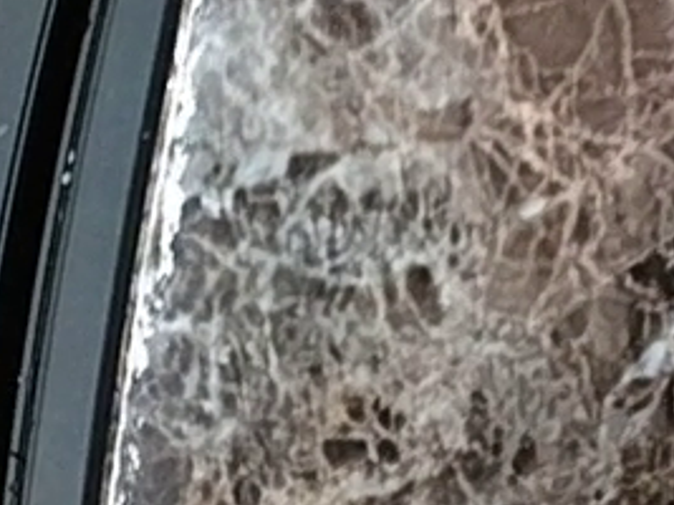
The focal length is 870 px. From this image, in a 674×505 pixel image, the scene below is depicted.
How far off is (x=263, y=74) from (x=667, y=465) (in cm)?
7.7

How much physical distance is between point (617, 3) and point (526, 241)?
38 mm

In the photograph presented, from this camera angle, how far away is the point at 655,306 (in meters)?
0.112

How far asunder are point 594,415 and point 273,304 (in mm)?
45

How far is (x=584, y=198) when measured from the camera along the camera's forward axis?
0.374ft

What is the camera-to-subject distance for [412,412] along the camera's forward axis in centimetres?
11.0

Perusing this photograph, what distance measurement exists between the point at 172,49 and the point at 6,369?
0.050 meters

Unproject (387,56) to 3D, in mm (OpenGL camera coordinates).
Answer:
(7, 27, -117)

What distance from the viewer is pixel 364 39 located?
0.386ft

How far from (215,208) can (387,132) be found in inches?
0.99

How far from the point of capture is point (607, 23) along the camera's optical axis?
0.118 metres

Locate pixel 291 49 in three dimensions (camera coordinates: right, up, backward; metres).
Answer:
(-0.006, 0.028, -0.118)

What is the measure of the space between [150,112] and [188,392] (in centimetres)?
3.9

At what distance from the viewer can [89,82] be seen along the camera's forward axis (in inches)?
4.66

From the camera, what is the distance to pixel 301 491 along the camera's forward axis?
109 mm

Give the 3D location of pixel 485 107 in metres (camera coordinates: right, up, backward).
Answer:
(0.020, 0.020, -0.116)

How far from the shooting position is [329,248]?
0.372 ft

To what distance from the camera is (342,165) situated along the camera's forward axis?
0.377ft
